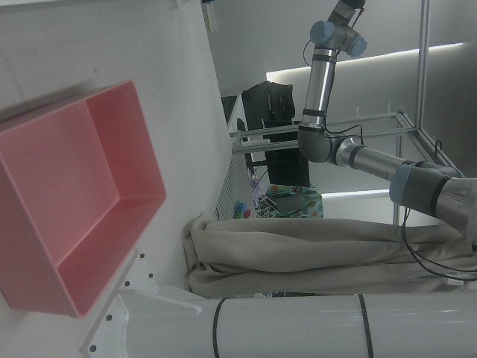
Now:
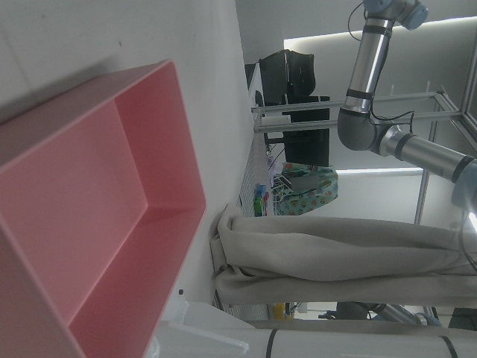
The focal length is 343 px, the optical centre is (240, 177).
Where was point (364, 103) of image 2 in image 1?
[318, 120]
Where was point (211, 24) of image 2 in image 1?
[182, 58]
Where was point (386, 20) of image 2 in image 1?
[330, 50]
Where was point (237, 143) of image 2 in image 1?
[212, 161]
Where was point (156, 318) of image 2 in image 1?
[115, 267]
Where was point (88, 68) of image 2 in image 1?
[68, 88]
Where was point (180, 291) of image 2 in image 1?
[150, 275]
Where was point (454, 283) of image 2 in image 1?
[396, 269]
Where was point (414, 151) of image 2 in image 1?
[364, 160]
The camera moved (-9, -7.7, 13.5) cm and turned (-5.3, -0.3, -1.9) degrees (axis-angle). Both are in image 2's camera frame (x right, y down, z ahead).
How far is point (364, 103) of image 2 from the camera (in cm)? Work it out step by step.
In image 1: (318, 120)
Lens distortion: small
Corrected for the turn = (318, 120) rotated by (5.3, 0.3, 1.9) degrees = (324, 89)
Parallax in x = 324 − 364 = -40 px
Pixels from centre = 324 − 240 = 84 px
Depth = (focal length × move right − pixels from centre × move ahead) ÷ parallax = (343 × (-9) − 84 × 13.5) ÷ (-40) = (-3087 − 1134) ÷ (-40) = -4221 ÷ (-40) = 105.5 cm
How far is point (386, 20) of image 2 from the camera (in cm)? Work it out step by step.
In image 1: (330, 50)
Lens distortion: small
Corrected for the turn = (330, 50) rotated by (5.3, 0.3, 1.9) degrees = (340, 16)
Parallax in x = 340 − 386 = -46 px
Pixels from centre = 340 − 240 = 100 px
Depth = (focal length × move right − pixels from centre × move ahead) ÷ parallax = (343 × (-9) − 100 × 13.5) ÷ (-46) = (-3087 − 1350) ÷ (-46) = -4437 ÷ (-46) = 96.5 cm
